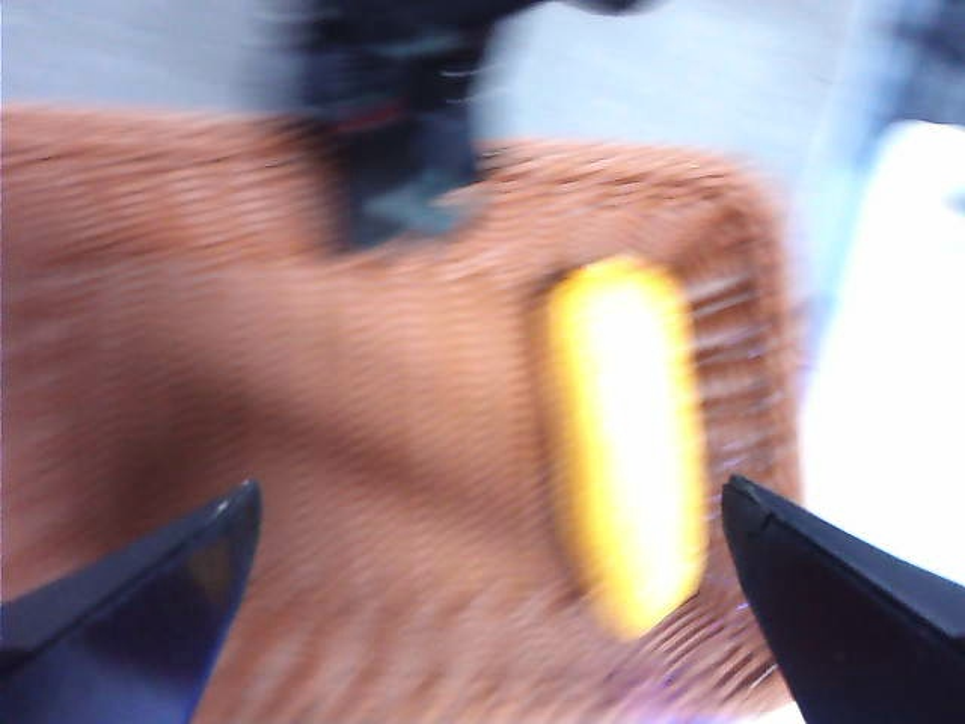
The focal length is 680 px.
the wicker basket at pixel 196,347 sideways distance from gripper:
Left 10.7 cm.
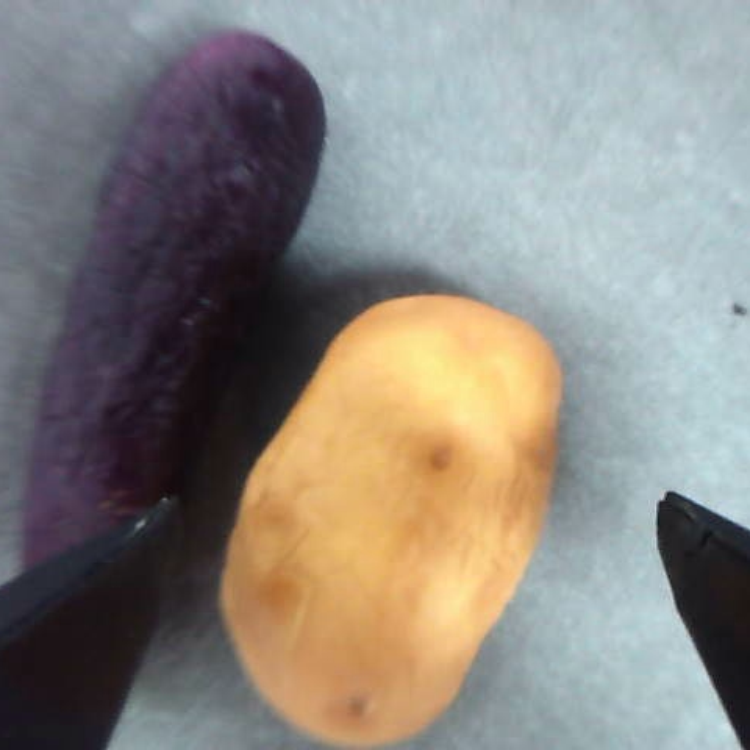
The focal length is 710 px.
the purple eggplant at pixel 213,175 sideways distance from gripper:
Left 4.6 cm.
